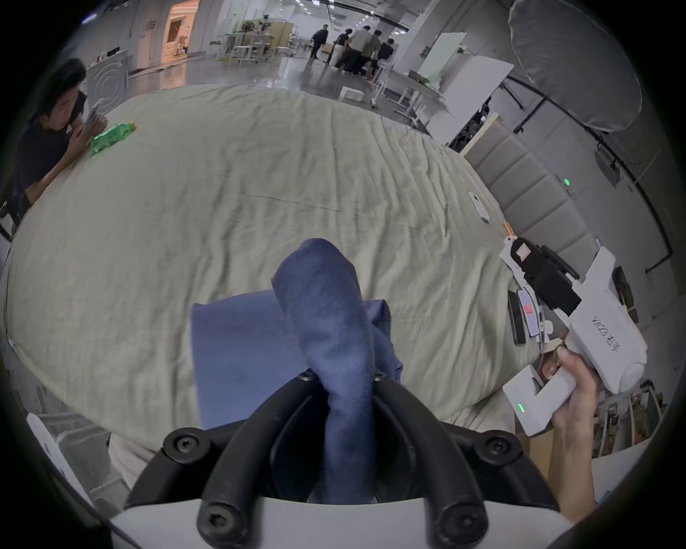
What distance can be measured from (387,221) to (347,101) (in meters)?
3.046

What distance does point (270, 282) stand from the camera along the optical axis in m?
0.252

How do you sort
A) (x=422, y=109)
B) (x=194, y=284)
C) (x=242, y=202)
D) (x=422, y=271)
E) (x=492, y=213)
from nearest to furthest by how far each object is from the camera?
(x=194, y=284) < (x=242, y=202) < (x=422, y=271) < (x=492, y=213) < (x=422, y=109)

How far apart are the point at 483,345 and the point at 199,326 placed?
1.604ft

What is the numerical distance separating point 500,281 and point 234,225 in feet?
2.139

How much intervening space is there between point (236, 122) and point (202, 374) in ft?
1.871

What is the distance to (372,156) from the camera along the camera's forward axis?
1.631 ft

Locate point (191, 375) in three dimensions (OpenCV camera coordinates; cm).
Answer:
(-16.9, 11.1, 16.7)

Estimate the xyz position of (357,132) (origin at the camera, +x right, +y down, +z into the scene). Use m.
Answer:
(0.046, -0.466, 0.556)

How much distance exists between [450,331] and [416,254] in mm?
160

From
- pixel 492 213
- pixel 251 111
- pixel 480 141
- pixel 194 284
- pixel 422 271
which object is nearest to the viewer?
pixel 194 284

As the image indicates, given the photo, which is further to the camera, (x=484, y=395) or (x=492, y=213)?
(x=492, y=213)

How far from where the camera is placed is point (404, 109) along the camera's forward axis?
123.72 inches

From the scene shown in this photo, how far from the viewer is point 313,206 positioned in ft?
1.098

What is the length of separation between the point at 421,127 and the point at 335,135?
334.6 cm

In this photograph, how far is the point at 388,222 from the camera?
1.266 feet

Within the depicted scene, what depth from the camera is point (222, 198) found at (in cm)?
27.6

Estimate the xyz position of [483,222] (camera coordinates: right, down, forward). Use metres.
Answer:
(0.497, -0.186, 0.599)

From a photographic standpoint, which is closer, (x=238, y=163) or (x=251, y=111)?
(x=238, y=163)

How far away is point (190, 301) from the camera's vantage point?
0.201m

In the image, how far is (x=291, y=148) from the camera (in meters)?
0.394

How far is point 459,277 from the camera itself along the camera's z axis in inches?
15.82

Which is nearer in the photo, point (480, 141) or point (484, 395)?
point (484, 395)
